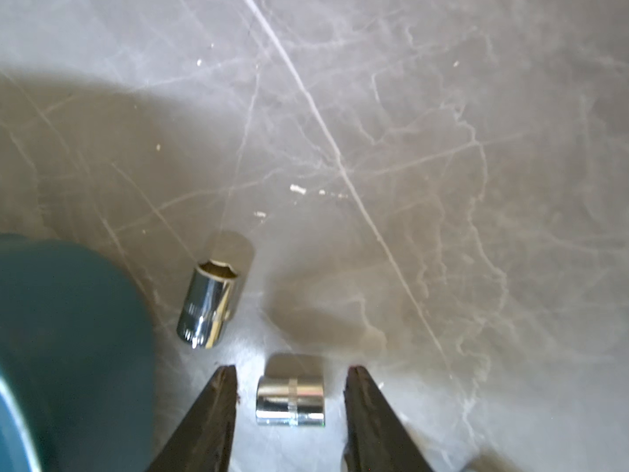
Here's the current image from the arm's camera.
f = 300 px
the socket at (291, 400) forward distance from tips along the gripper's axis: 0.010m
